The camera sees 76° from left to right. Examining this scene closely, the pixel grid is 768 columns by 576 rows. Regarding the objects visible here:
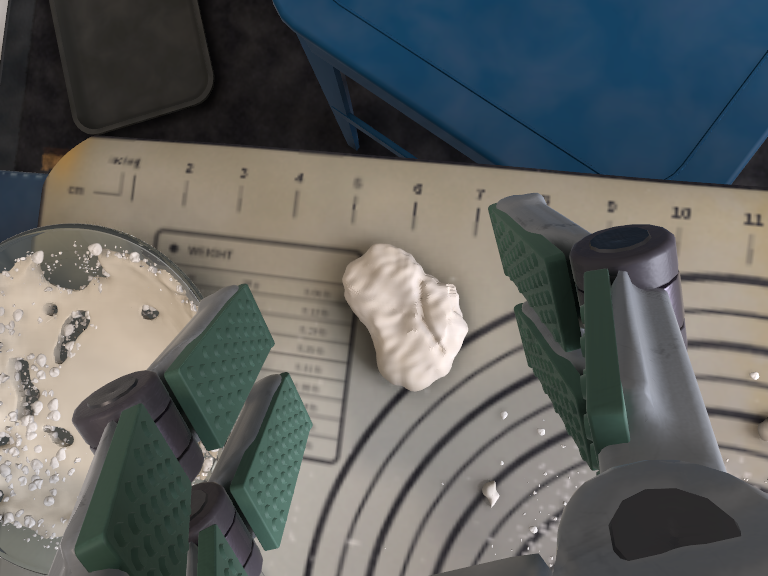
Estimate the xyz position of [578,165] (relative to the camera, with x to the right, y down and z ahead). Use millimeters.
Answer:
(121, -76, 306)

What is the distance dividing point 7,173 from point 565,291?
258mm

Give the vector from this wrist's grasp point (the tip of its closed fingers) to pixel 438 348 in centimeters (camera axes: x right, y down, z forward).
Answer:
(1.8, 0.7, 5.9)

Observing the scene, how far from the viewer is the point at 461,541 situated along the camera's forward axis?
0.648 feet

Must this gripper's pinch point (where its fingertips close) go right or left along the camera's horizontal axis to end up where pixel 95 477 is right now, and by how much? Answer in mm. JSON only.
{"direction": "left", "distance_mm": 43}

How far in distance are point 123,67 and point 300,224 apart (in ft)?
2.072

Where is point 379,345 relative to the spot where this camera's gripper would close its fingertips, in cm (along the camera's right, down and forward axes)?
(-0.4, 0.6, 6.3)

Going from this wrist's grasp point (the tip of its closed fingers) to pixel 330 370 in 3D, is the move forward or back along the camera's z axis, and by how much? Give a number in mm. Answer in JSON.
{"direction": "forward", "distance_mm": 78}

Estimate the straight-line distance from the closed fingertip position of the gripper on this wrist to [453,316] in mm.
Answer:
63

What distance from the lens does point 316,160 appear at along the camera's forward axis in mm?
212

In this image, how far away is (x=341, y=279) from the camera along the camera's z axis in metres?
0.206

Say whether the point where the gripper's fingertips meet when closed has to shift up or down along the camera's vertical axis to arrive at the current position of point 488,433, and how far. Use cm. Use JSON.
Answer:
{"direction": "down", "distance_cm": 4.2}

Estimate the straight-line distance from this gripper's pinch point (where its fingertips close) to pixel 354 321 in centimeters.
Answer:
7.9

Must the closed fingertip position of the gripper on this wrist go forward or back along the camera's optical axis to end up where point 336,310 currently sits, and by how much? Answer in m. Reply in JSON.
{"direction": "forward", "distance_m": 0.078}

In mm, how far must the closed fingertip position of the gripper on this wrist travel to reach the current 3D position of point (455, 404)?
82

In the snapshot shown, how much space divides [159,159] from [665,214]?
21.3 cm

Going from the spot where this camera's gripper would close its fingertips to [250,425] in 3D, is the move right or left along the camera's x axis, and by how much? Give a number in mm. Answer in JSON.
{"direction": "left", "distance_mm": 36}

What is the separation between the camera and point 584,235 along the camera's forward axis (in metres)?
0.091

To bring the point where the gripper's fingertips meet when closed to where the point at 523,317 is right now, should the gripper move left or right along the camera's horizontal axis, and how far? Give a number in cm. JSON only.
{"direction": "right", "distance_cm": 3.5}

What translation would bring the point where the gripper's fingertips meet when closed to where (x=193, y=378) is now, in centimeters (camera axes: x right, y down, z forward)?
(-4.0, 0.2, -3.0)
